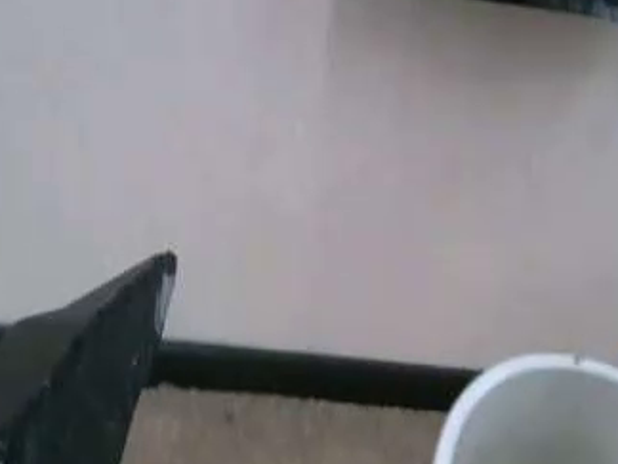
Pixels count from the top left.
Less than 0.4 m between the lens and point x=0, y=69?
no
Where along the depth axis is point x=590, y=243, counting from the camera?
around 0.668 m
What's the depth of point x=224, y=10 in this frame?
around 0.539 m
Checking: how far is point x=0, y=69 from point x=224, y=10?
around 0.192 m
